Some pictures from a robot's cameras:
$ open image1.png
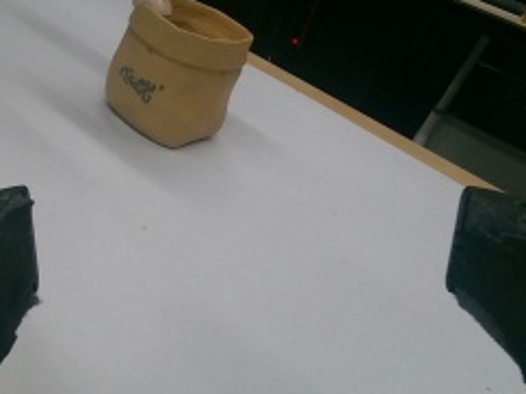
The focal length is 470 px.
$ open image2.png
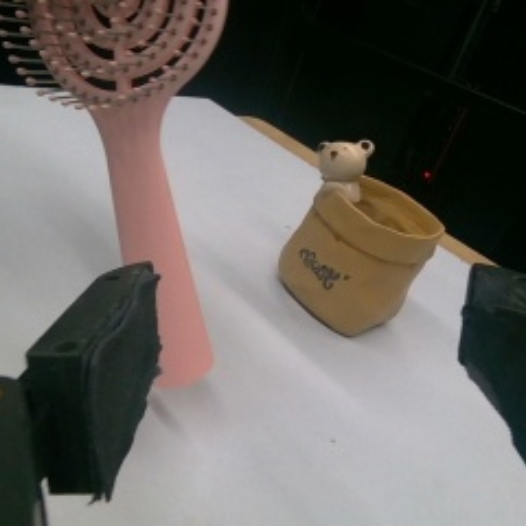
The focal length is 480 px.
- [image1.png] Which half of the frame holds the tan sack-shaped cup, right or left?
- Left
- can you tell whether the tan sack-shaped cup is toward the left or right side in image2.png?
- Right
